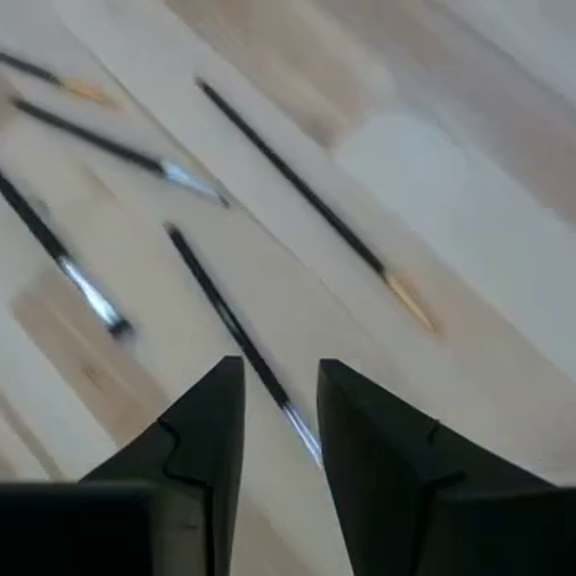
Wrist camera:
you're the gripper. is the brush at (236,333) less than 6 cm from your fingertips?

no

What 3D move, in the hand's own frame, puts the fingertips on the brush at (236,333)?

left: 1.0 cm, down: 5.1 cm, forward: 13.1 cm

